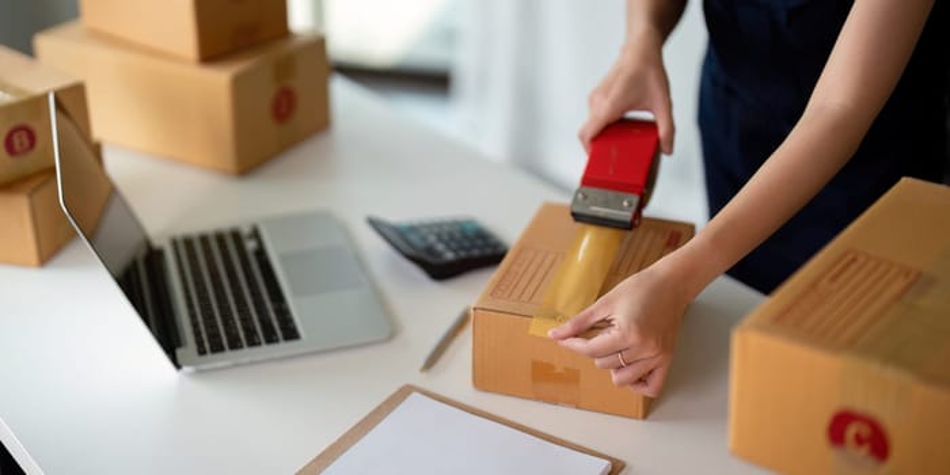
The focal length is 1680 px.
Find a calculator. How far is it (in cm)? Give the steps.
Location: (443, 243)
Opposite edges: (369, 224), (504, 254)
Span in pixels = √((504 - 369)² + (254 - 224)²) = 138 px
Physical span ≈ 15.2 cm
Distance = focal length × physical span / span in pixels = 1680 × 15.2 / 138 = 185.0 cm
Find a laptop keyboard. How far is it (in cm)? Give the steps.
Location: (232, 291)
Opposite edges: (197, 235), (263, 344)
Span in pixels = √((263 - 197)² + (344 - 235)²) = 127 px
Physical span ≈ 13.5 cm
Distance = focal length × physical span / span in pixels = 1680 × 13.5 / 127 = 178.6 cm
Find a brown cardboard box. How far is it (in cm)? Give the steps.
Location: (197, 97)
Opposite edges: (37, 53), (327, 113)
Span in pixels = √((327 - 37)² + (113 - 53)²) = 296 px
Physical span ≈ 36.4 cm
Distance = focal length × physical span / span in pixels = 1680 × 36.4 / 296 = 206.6 cm
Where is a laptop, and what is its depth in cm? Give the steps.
Location: (223, 272)
Opposite edges: (60, 204), (380, 339)
Span in pixels = √((380 - 60)² + (339 - 204)²) = 347 px
Physical span ≈ 36.5 cm
Distance = focal length × physical span / span in pixels = 1680 × 36.5 / 347 = 176.7 cm
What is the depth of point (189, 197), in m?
1.997
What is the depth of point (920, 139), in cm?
192.0
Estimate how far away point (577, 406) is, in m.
1.613
